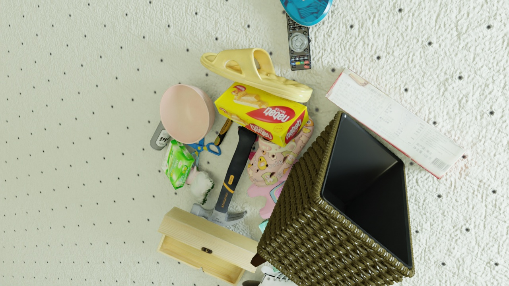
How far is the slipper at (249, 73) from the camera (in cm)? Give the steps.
Edges: (202, 55), (312, 92)
Actual size parallel to the image plane: about 25.6 cm
Size in the image = sqrt((312 - 202)^2 + (92 - 55)^2) = 116 px
Focal length: about 360 px
Distance = focal length * actual size / size in the image = 360 * 25.6 / 116 = 79.4 cm
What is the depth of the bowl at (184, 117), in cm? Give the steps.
Edges: (187, 84), (187, 143)
Actual size parallel to the image plane: about 15.0 cm
Size in the image = 143 - 84 = 59 px
Distance = focal length * actual size / size in the image = 360 * 15.0 / 59 = 91.5 cm
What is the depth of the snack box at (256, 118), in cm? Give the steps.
Edges: (224, 92), (300, 129)
Actual size parallel to the image plane: about 18.6 cm
Size in the image = sqrt((300 - 224)^2 + (129 - 92)^2) = 85 px
Distance = focal length * actual size / size in the image = 360 * 18.6 / 85 = 78.8 cm
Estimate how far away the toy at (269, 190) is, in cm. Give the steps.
Edges: (291, 167), (268, 218)
Actual size parallel to the image plane: about 13.3 cm
Size in the image = sqrt((291 - 268)^2 + (218 - 167)^2) = 56 px
Distance = focal length * actual size / size in the image = 360 * 13.3 / 56 = 85.5 cm
